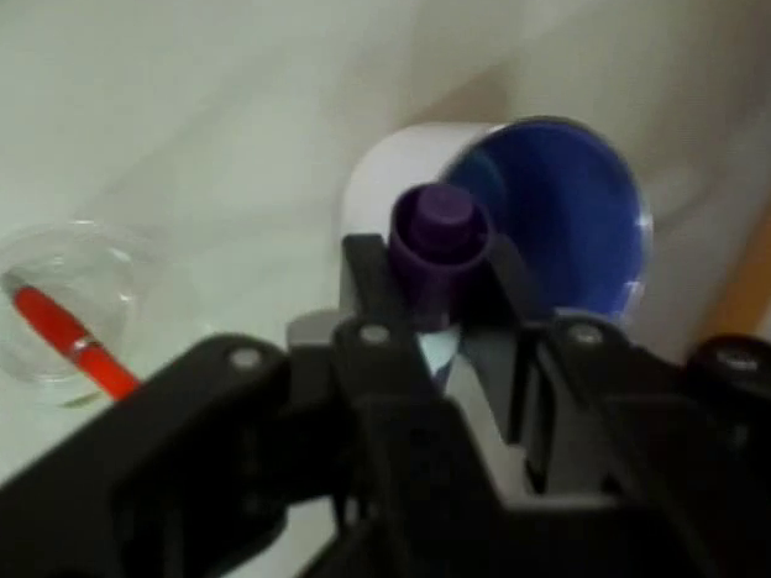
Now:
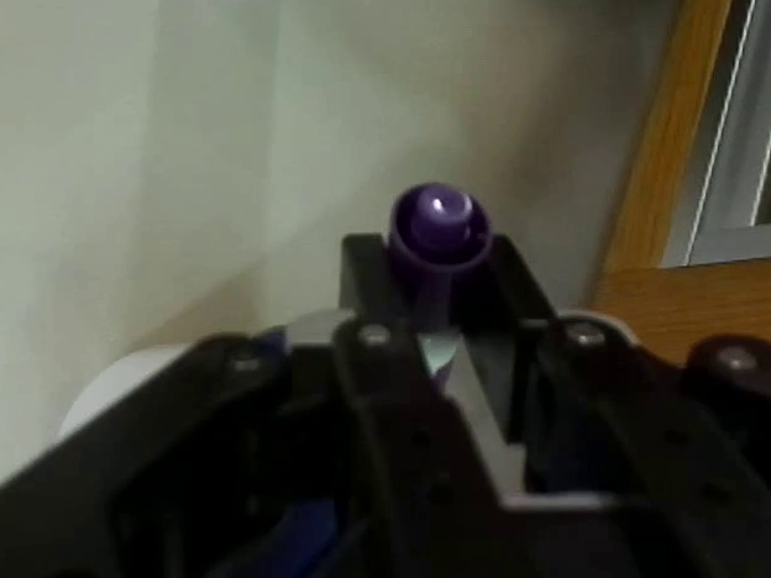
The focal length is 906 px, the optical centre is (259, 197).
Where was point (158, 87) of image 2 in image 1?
out of view
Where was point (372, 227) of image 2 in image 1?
[626, 23]
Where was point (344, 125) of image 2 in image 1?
out of view
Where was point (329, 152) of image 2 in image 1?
out of view
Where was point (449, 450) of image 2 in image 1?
on the gripper
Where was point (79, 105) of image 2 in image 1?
out of view
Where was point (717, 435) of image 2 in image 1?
on the gripper
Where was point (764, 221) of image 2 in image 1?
out of view
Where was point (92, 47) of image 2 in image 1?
out of view
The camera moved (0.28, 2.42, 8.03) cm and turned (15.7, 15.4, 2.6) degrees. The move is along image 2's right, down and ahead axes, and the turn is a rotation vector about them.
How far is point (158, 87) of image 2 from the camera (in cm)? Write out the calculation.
Match in image 1: out of view, so can't triangulate
Estimated depth ≈ 34.9 cm
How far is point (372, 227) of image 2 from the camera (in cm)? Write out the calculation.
Match in image 1: (626, 23)
Lens distortion: small
Corrected for the turn = (626, 23) rotated by (-15.7, -15.4, -2.6) degrees = (358, 268)
Shift in y = 268 − 227 = 41 px
Pixels from centre = 268 − 197 = 71 px
Depth = (focal length × move down − pixels from centre × move ahead) ÷ shift = (906 × 2.42 − 71 × 8.03) ÷ 41 = (2192.52 − 570.13) ÷ 41 = 1622.39 ÷ 41 = 39.6 cm
